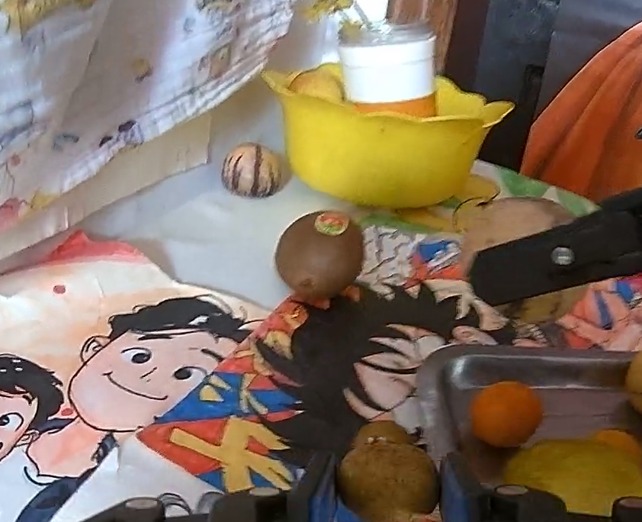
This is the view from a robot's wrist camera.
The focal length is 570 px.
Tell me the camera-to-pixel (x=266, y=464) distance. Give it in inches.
9.0 in or so.

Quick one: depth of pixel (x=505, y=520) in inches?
Maybe 3.7 in.

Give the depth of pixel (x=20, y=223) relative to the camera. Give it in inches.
Estimated at 11.6 in.

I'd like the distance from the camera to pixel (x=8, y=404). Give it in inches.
Somewhere near 9.6 in.

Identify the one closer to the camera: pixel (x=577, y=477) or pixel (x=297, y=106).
Closer: pixel (x=577, y=477)

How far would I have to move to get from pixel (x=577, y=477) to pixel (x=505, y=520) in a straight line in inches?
4.0 in or so.

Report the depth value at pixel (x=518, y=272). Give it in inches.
5.8 in from the camera.

